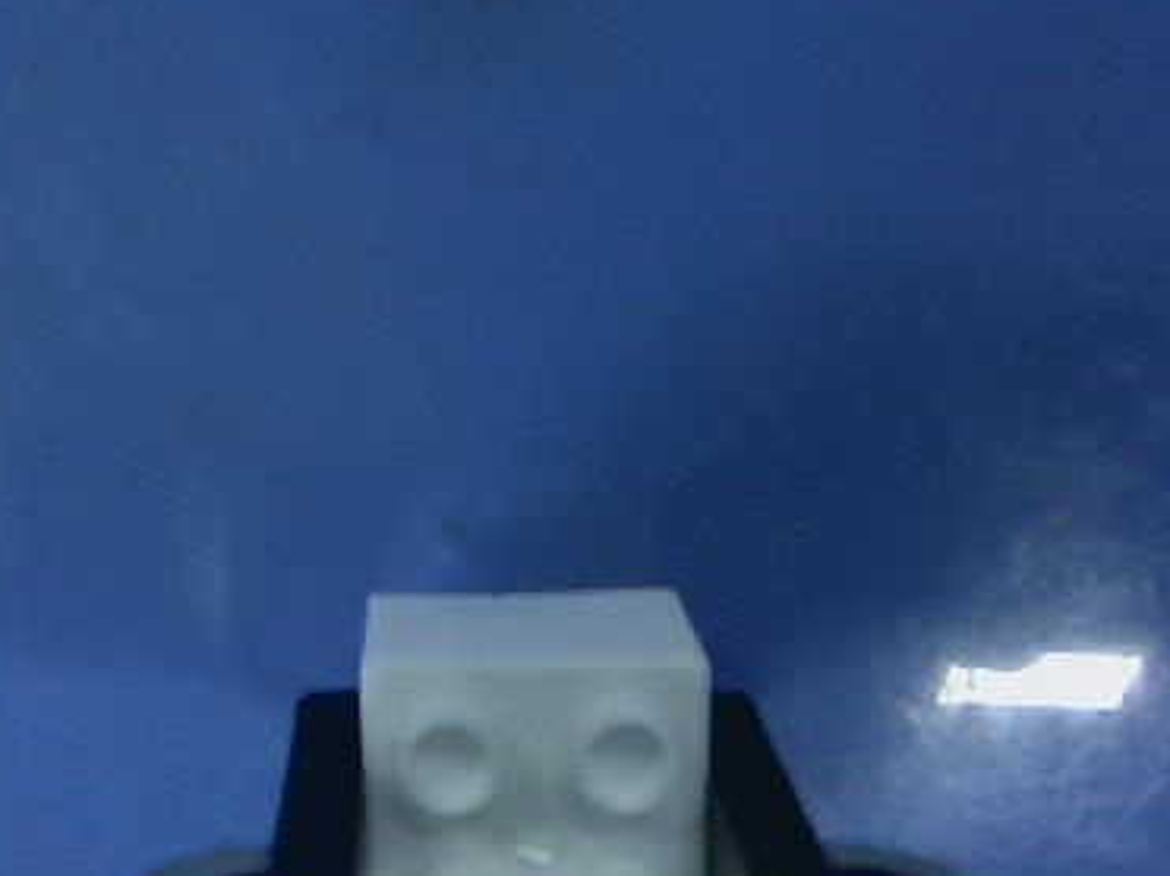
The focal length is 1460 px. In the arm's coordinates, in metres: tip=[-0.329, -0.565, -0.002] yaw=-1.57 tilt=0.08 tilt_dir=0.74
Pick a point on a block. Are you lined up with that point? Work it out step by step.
Block: at (537, 720)
Going straight down, the gripper lands at: (537, 769)
Offset right in the picture ~ 0.000 m
Offset up in the picture ~ 0.013 m
Picture right, in the arm's axes = (cos(yaw), sin(yaw)) = (cos(-1.57), sin(-1.57)) = (0.001, -1.000)
Picture up, in the arm's axes = (-sin(yaw), cos(yaw)) = (1.000, 0.001)
Move = offset right * picture right + offset up * picture up = 0.000 * (0.001, -1.000) + 0.013 * (1.000, 0.001) = (0.013, 0.000) m
Goal = tip + move = (-0.329, -0.565) + (0.013, 0.000) = (-0.316, -0.565) m
Distance to move = sqrt(0.013**2 + 0.000**2) = 0.013 m
Lined up (within 0.02 m)? 0.013 < 0.02, so yes
